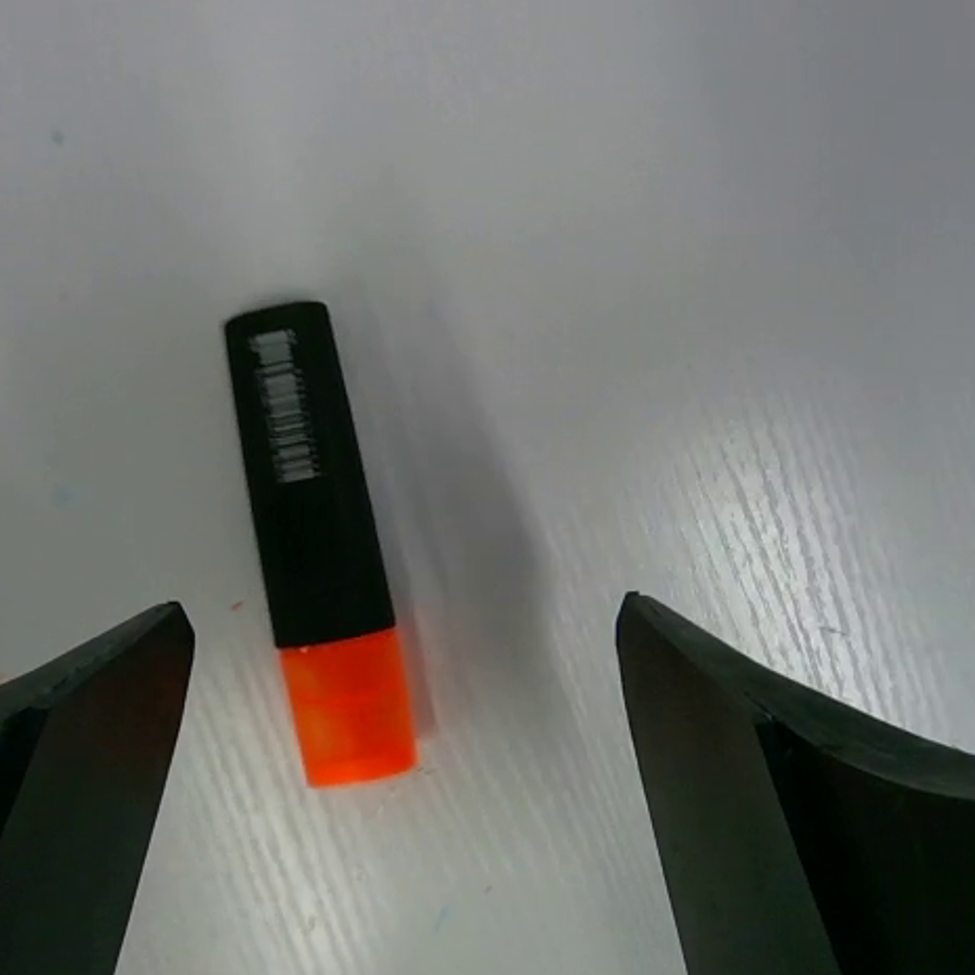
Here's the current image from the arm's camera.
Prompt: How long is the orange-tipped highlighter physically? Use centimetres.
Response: Maybe 10.5 cm.

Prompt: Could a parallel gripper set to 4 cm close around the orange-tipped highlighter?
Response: Yes

